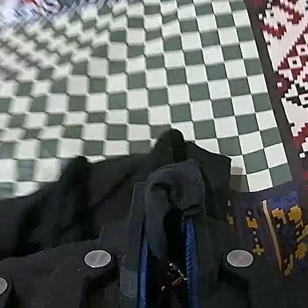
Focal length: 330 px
**Is the quilt near (117,79) further away from the camera than pixel (46,11)? Return a boolean.**
false

**How far from pixel (148,102) is pixel (82,199)?**
91 mm

**what is distance of pixel (249,203) to the camera**
189 mm

**depth of pixel (24,292)**
72 mm

